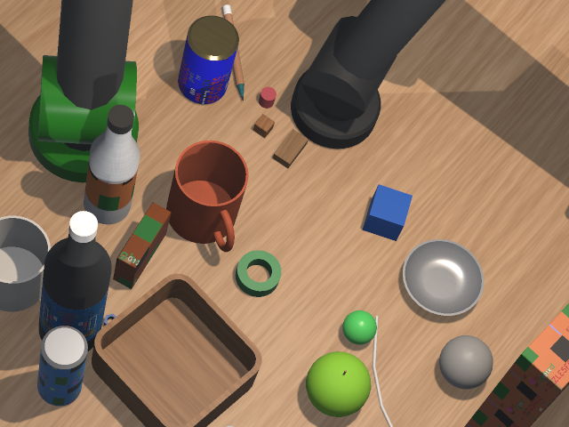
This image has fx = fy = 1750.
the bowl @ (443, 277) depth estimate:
7.4 feet
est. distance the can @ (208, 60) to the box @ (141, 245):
0.8 feet
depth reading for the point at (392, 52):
6.9 feet
